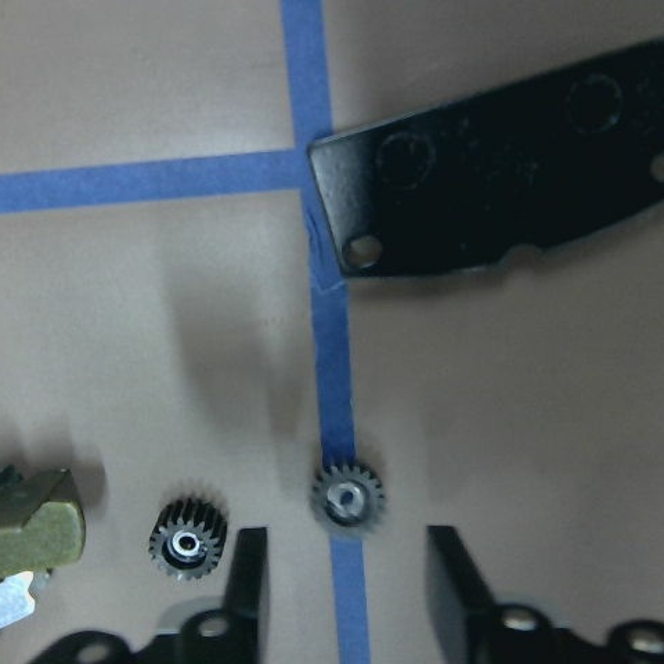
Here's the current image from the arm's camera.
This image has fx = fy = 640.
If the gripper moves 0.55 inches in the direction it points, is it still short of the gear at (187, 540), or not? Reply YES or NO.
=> YES
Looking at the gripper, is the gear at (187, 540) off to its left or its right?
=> left
